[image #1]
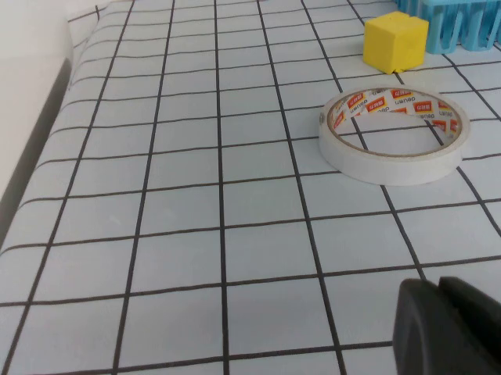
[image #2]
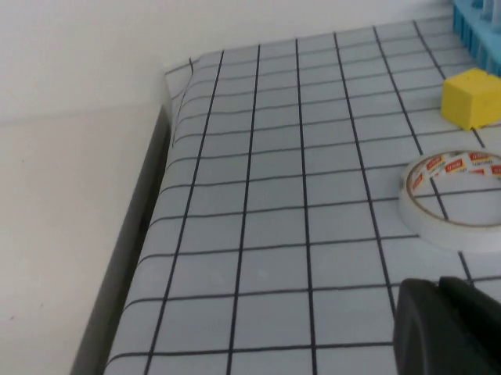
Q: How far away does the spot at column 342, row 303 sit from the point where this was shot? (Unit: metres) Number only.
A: 0.293
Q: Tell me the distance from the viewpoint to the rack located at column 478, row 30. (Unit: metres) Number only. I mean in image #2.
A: 0.446
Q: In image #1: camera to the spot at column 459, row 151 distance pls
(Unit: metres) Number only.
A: 0.284
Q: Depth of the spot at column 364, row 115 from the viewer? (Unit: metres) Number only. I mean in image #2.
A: 0.461
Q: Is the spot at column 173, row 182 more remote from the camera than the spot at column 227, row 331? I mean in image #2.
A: Yes.
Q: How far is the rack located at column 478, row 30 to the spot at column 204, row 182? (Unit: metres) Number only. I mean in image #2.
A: 0.290
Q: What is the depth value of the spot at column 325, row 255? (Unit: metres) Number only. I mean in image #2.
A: 0.329
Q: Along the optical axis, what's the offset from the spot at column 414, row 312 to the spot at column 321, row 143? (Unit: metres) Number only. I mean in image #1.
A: 0.214
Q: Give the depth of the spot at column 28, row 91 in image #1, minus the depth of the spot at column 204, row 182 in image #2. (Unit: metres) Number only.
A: 0.157
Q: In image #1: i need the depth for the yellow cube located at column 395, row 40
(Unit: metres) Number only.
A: 0.369
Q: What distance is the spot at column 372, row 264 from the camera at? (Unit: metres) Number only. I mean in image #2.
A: 0.314
